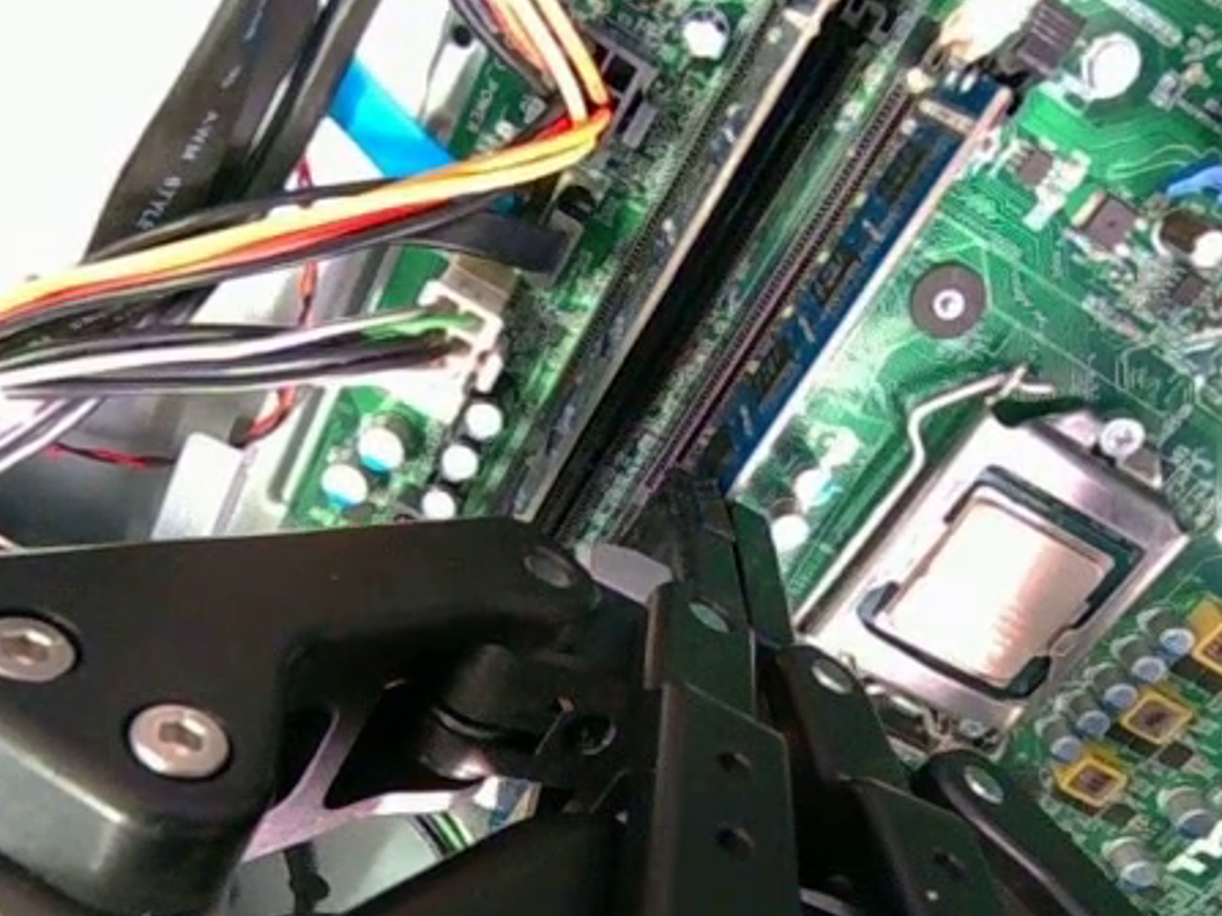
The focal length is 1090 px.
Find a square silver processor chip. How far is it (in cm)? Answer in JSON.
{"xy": [1001, 589], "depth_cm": 19.4}
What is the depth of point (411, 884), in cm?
7.9
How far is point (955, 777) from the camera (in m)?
0.123
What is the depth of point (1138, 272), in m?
0.169
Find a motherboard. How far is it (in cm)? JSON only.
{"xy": [1015, 274], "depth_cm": 17.0}
